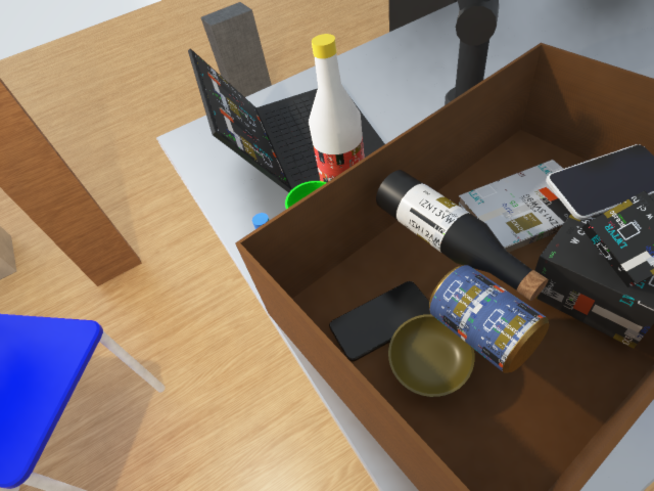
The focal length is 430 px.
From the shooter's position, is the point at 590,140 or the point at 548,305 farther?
the point at 590,140

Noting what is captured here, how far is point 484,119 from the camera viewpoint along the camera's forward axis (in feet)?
2.380

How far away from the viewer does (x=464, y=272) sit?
0.493 meters

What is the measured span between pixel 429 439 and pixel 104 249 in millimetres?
1734

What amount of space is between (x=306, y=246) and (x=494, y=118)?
40.9 cm

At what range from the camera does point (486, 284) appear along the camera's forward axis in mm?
478

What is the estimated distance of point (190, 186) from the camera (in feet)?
2.846

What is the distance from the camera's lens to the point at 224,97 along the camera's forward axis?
82.6 centimetres

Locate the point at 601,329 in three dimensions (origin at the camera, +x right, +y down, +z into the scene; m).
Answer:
(0.341, 0.105, 0.537)

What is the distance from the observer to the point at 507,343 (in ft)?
1.432

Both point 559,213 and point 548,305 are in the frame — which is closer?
point 548,305

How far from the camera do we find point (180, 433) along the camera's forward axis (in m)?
1.486

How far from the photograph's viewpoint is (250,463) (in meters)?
1.392

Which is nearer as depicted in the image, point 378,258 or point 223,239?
point 378,258

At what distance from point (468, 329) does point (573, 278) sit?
0.157 m

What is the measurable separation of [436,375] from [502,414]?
0.282 ft

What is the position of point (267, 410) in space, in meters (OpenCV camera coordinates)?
(-0.207, 0.571, 1.494)
